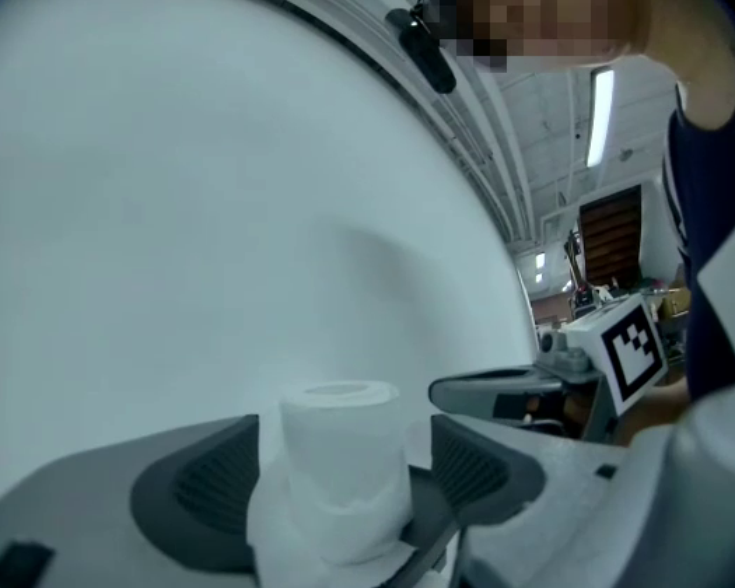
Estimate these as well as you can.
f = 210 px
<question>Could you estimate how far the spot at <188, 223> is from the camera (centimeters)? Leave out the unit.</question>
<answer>11.8</answer>
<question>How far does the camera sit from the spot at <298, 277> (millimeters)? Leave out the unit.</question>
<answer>175</answer>
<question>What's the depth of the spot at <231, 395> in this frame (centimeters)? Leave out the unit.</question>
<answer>10.8</answer>
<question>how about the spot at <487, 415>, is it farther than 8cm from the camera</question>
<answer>yes</answer>
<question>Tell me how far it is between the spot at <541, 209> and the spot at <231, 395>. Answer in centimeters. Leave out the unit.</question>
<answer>386.8</answer>
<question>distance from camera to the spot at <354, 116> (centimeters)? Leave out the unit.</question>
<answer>39.0</answer>
